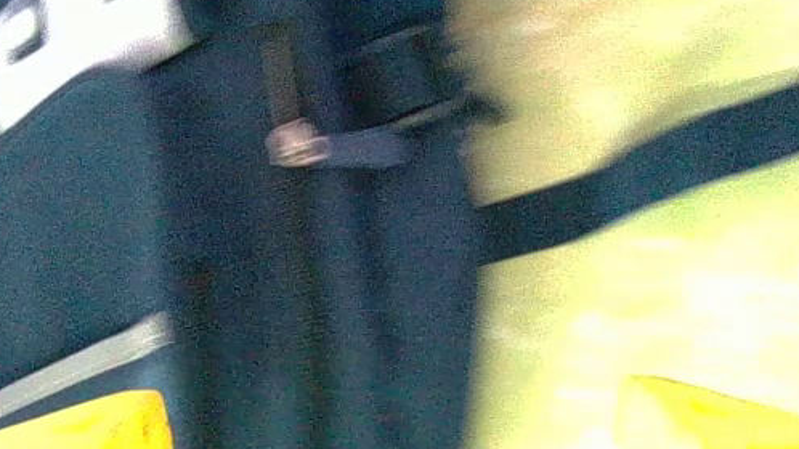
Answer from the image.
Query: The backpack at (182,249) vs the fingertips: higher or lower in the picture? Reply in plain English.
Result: The backpack at (182,249) is higher in the picture.
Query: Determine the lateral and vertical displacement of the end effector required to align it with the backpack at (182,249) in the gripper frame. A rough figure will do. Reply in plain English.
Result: In the tool frame, pointing the fingers straight at the backpack at (182,249) calls for a shift of 0.06 meters to the left and 0.03 meters down.
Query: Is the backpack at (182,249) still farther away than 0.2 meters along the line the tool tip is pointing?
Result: No
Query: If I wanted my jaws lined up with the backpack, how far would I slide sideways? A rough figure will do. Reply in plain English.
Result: To be in line with the backpack, the fingertips should slide 0.06 meters to the left.
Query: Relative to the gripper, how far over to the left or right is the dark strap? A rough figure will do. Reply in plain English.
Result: Measured sideways from the fingers, the position of the dark strap is 0.11 meters to the right.
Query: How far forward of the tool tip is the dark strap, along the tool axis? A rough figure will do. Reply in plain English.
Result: Projected onto the approach axis, the distance from the fingertips to the dark strap comes to 0.13 meters.
